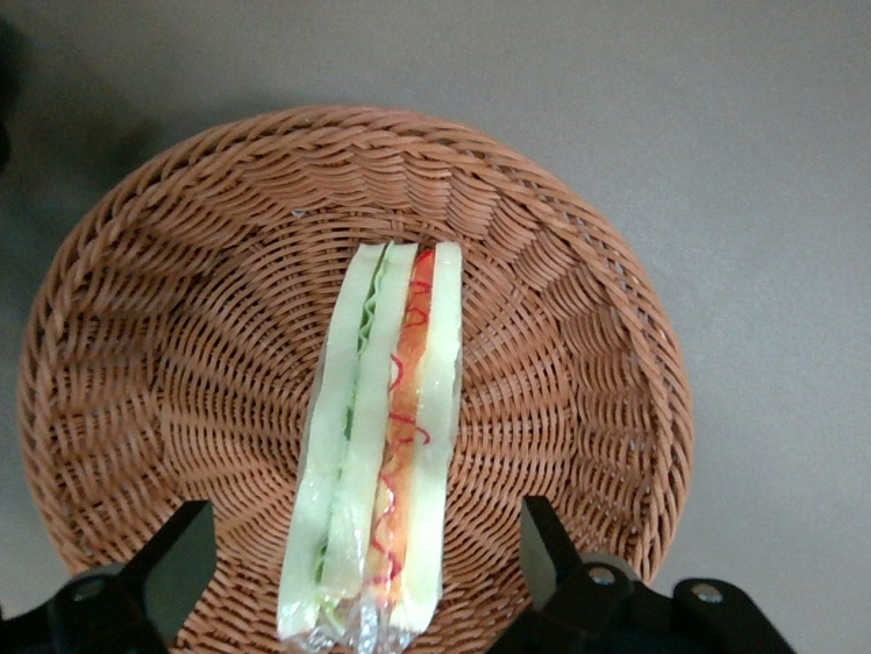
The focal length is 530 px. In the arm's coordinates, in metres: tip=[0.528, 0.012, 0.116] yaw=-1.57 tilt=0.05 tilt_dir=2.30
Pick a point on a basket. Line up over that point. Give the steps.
Basket: at (573, 353)
Spot straight below the gripper: (403, 487)
Offset right in the image ~ 0.074 m
Offset up in the image ~ 0.024 m
Image right, in the arm's axes = (cos(yaw), sin(yaw)) = (cos(-1.57), sin(-1.57)) = (0.001, -1.000)
Image up, in the arm's axes = (-sin(yaw), cos(yaw)) = (1.000, 0.001)
Move = offset right * image right + offset up * image up = 0.074 * (0.001, -1.000) + 0.024 * (1.000, 0.001) = (0.024, -0.074) m
Target = tip + move = (0.528, 0.012) + (0.024, -0.074) = (0.552, -0.062) m
Length of the move = sqrt(0.024**2 + (-0.074)**2) = 0.078 m
Lined up before moving (within 0.02 m)? 0.078 >= 0.02, so no
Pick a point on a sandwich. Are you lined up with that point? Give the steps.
Sandwich: at (384, 443)
Spot straight below the gripper: (403, 487)
Offset right in the image ~ -0.007 m
Offset up in the image ~ 0.011 m
Image right, in the arm's axes = (cos(yaw), sin(yaw)) = (cos(-1.57), sin(-1.57)) = (0.001, -1.000)
Image up, in the arm's axes = (-sin(yaw), cos(yaw)) = (1.000, 0.001)
Move = offset right * image right + offset up * image up = -0.007 * (0.001, -1.000) + 0.011 * (1.000, 0.001) = (0.011, 0.007) m
Target = tip + move = (0.528, 0.012) + (0.011, 0.007) = (0.539, 0.019) m
Length of the move = sqrt(0.011**2 + 0.007**2) = 0.013 m
Lined up (within 0.02 m)? 0.013 < 0.02, so yes
